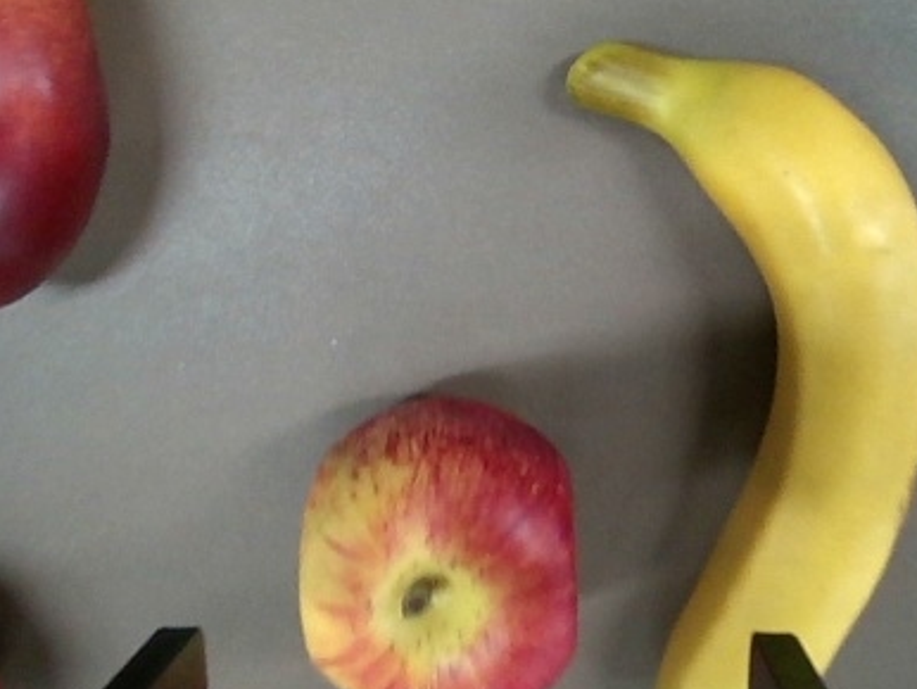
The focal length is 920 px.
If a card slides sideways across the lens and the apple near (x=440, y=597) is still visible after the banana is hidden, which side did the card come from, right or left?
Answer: right
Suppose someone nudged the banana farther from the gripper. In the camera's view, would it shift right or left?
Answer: right
